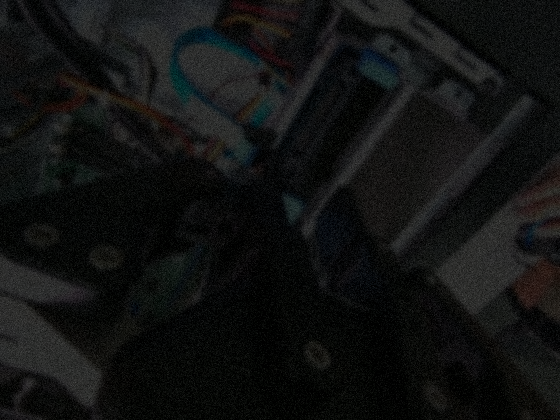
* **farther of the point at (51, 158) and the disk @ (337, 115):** point at (51, 158)
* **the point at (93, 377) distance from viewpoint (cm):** 6.1
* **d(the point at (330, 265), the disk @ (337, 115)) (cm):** 7.0
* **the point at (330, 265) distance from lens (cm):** 13.2
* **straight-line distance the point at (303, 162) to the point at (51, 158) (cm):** 26.2
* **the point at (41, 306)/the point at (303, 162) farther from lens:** point at (303, 162)
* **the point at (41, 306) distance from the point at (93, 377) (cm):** 1.6
